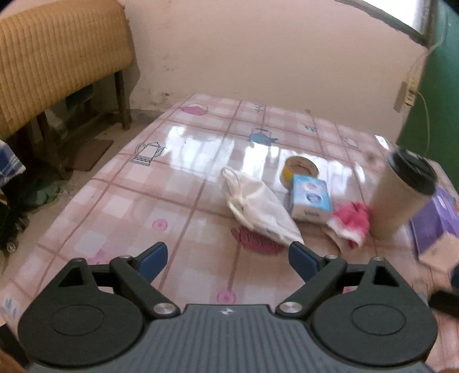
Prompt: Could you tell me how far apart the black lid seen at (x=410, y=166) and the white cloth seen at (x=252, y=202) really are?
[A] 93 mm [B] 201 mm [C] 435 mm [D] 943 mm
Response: B

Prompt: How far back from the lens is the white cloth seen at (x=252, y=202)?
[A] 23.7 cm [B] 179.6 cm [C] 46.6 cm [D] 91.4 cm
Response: A

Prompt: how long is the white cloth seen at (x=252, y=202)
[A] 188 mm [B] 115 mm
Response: B

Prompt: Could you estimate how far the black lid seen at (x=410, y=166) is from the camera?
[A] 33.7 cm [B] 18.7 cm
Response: B

